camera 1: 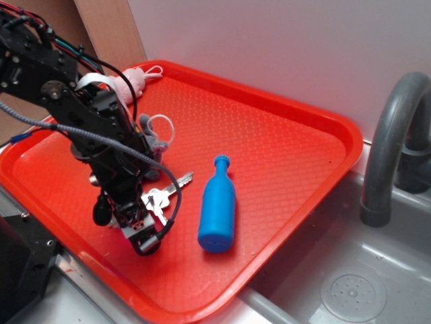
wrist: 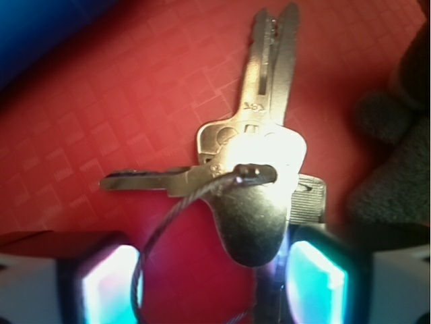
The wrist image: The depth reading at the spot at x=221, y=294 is 66mm.
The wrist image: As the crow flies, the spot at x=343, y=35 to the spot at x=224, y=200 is 66mm.
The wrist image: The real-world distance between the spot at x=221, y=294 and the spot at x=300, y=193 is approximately 39mm.
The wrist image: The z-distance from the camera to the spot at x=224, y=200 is 61mm.
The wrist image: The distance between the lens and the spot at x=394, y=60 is 69mm.
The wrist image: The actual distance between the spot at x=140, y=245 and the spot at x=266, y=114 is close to 53mm.
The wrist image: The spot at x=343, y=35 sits 68mm from the camera.
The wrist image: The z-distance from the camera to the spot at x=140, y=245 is 65mm.
